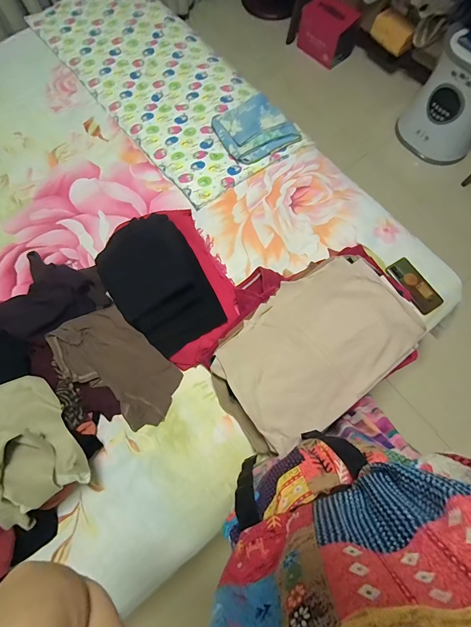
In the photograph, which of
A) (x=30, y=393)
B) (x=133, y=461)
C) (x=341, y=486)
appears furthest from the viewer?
(x=133, y=461)

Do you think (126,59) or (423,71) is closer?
(126,59)

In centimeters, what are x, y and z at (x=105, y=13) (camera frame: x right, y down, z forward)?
(-49.6, -114.6, 115.9)

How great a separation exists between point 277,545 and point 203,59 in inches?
55.24

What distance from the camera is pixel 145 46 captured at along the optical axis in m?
1.095

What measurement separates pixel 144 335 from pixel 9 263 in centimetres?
47.2

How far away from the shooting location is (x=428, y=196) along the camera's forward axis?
162.5 centimetres

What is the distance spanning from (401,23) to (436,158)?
691mm

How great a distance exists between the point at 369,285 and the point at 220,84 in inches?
34.97

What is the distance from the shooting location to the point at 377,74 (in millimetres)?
1764

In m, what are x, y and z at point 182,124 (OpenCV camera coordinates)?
(-0.171, -0.618, 0.991)

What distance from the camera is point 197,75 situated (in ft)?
3.481

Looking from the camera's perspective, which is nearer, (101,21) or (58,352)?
(58,352)

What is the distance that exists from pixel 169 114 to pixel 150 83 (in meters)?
0.163

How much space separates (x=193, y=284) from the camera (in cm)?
73.6

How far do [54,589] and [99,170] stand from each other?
1032 mm

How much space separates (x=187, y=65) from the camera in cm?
107.4

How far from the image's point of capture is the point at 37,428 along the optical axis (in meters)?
0.594

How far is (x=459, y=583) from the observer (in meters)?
0.197

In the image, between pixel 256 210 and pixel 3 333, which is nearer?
pixel 3 333

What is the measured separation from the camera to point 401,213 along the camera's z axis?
173.5cm

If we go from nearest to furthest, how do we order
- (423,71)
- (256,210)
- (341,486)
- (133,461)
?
1. (341,486)
2. (133,461)
3. (256,210)
4. (423,71)

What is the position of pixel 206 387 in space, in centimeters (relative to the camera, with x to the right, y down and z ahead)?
(-7.2, 18.6, 75.7)
